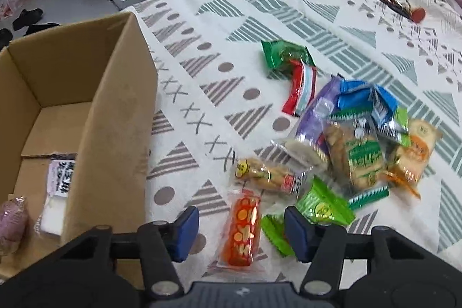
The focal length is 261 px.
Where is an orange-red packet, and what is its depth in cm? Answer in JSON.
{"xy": [243, 233], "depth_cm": 16.4}
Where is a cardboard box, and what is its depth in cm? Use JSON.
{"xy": [119, 112], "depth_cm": 14.8}
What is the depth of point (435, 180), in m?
0.21
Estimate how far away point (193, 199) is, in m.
0.19
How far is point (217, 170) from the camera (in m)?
0.21
